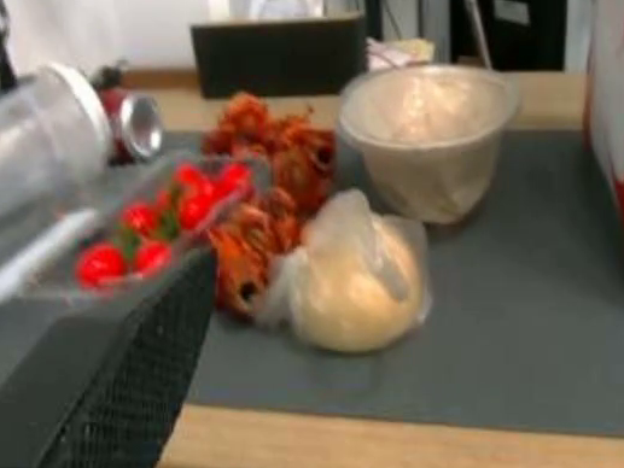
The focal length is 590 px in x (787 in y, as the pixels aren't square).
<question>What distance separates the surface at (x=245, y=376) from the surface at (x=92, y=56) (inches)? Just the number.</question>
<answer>31.3</answer>
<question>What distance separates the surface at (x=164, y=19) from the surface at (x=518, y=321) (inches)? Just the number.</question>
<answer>28.5</answer>
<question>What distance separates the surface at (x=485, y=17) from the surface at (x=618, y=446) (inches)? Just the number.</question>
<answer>107.2</answer>
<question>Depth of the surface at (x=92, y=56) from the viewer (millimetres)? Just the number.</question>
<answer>1013</answer>
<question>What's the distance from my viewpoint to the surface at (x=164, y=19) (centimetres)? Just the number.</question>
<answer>91.1</answer>
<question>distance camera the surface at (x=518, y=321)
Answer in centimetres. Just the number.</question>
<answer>33.3</answer>
